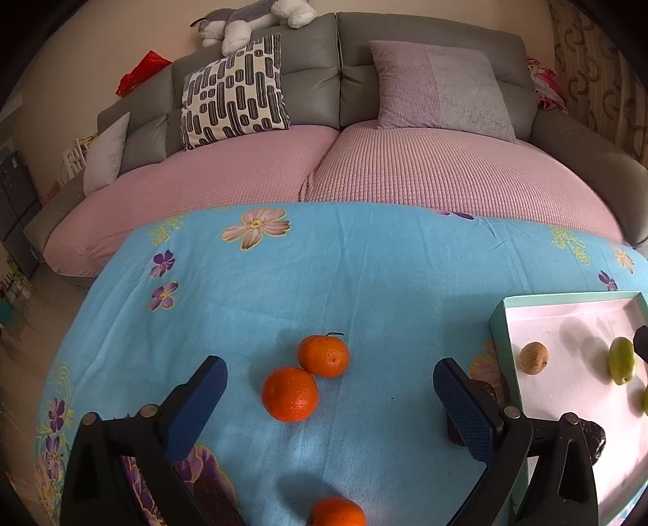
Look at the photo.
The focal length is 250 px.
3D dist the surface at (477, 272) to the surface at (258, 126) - 70 cm
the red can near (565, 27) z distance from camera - no red can in view
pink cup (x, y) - not in this picture
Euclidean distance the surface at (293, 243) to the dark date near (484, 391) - 23 cm
